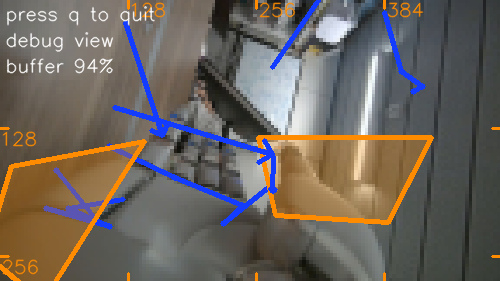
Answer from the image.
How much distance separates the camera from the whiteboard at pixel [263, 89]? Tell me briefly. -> Close to 2.13 m.
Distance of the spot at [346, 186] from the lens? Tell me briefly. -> Close to 1.92 m.
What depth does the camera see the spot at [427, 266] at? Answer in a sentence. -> I'd say 1.13 m.
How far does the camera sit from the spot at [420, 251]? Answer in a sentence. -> It's about 1.18 m away.
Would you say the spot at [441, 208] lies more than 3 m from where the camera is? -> no
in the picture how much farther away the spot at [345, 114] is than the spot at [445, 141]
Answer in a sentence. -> I'd say 1.00 m.
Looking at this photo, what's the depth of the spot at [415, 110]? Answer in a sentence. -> I'd say 1.46 m.
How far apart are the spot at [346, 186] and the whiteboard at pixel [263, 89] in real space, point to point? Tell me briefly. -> Looks like 1.34 m.
